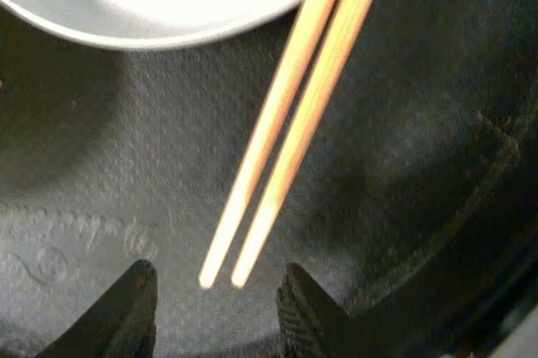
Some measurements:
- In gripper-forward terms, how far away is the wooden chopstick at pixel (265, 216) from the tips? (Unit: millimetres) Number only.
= 51
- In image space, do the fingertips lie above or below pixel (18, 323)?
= above
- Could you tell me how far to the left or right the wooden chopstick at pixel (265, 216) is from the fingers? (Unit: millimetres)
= 19 right
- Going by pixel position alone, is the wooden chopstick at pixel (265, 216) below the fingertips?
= no
